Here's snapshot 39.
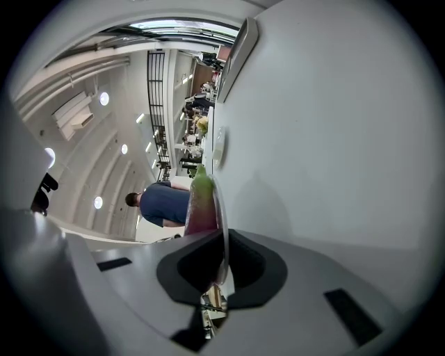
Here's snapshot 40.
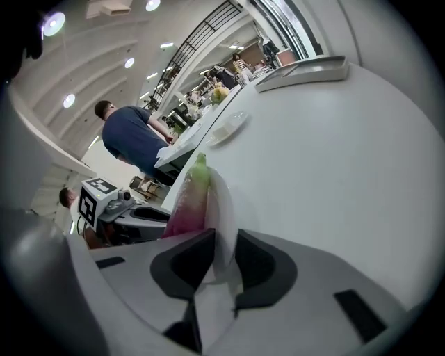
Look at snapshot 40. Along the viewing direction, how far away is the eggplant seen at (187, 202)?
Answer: 107 mm.
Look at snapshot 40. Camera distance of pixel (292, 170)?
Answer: 110 mm.
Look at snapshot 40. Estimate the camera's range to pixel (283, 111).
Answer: 180 mm.
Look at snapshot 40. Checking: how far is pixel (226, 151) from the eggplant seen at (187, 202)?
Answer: 162 mm.
